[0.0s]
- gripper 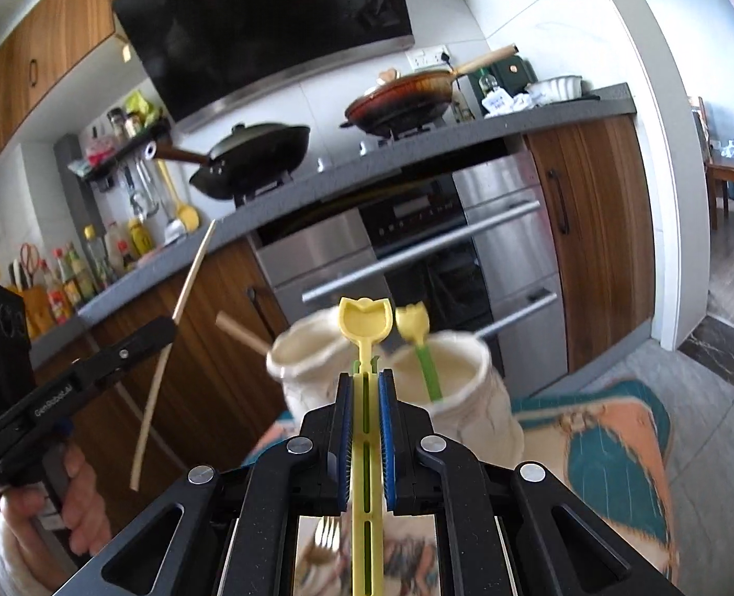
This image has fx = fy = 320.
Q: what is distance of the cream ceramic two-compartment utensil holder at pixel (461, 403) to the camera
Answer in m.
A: 0.174
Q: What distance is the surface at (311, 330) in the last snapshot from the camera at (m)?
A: 0.275
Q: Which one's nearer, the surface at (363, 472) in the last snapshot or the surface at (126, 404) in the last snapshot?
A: surface at (363, 472) in the last snapshot
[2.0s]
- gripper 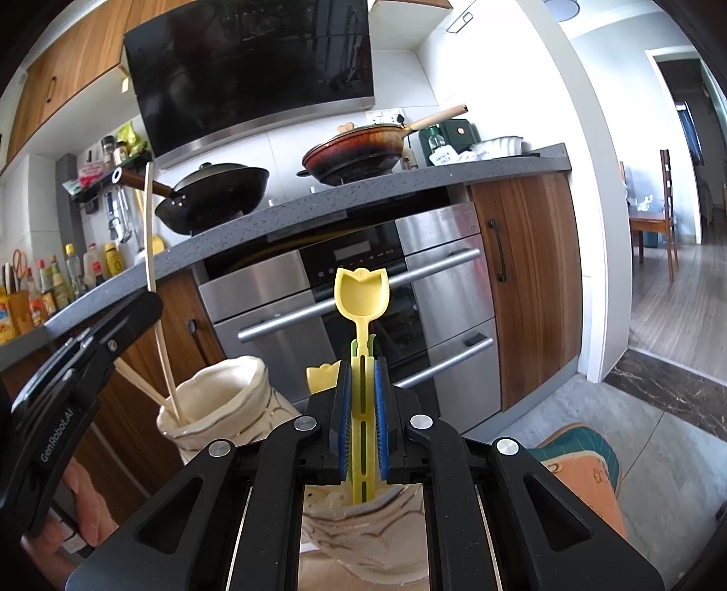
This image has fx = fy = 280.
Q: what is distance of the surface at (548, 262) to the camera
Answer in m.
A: 0.676
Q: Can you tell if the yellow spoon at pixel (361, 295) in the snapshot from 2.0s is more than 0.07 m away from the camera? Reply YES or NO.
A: YES
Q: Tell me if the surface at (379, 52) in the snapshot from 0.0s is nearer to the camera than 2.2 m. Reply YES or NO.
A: YES
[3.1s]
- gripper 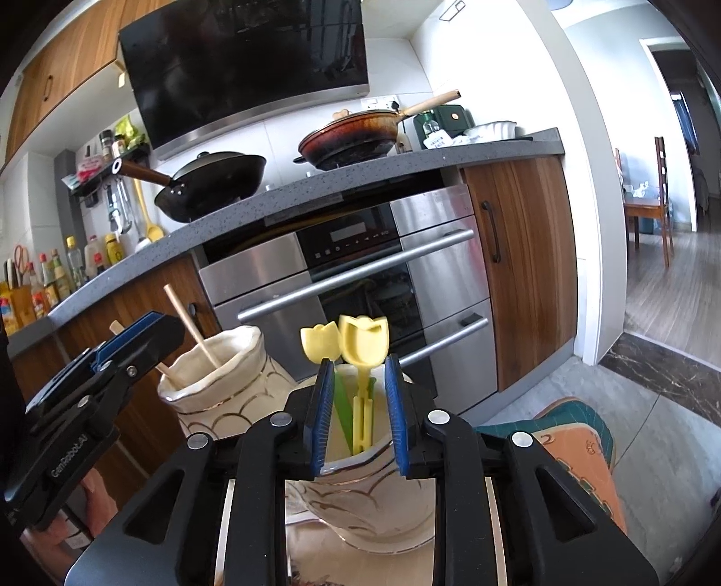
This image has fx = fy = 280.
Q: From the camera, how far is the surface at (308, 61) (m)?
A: 0.746
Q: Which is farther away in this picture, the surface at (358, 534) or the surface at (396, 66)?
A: surface at (396, 66)
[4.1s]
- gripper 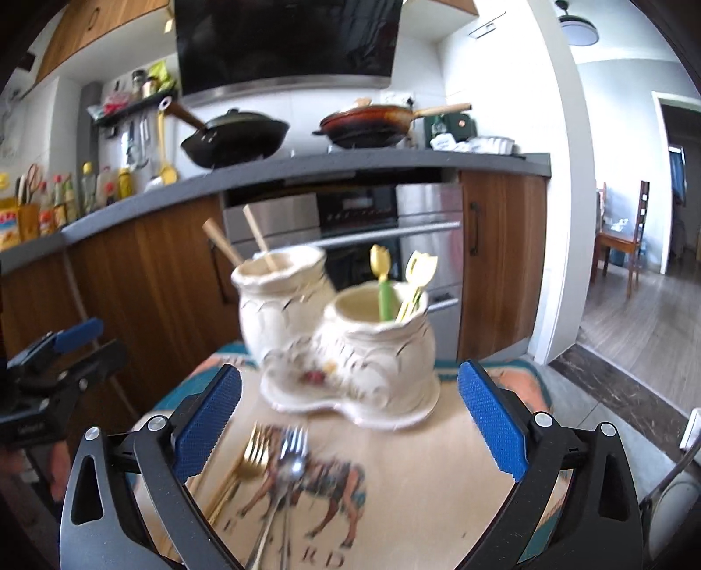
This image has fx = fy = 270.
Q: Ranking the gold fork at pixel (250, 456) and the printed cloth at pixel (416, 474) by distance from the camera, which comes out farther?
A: gold fork
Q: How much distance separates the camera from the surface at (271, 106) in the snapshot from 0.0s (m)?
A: 0.965
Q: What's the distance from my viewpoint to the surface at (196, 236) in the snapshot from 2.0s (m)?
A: 0.407
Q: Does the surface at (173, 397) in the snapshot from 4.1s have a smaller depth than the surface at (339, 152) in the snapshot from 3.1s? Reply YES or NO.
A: YES
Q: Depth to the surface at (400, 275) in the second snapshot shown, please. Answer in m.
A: 0.509
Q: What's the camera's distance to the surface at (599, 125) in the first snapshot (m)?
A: 0.564
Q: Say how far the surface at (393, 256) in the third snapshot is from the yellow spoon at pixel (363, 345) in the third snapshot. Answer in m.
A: 0.397
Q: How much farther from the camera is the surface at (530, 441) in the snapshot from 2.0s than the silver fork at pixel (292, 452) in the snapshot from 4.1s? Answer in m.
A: 0.478
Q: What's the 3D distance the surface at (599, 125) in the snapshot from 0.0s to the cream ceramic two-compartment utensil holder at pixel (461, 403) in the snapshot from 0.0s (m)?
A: 0.823
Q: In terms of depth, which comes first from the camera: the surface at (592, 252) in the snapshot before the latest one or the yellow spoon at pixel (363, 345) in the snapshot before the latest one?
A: yellow spoon at pixel (363, 345) in the snapshot before the latest one
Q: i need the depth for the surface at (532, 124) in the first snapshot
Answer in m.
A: 0.525
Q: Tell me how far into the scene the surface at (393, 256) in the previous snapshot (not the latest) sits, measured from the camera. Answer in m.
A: 0.510
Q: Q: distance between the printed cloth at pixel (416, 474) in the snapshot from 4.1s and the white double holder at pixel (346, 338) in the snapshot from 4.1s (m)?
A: 0.127
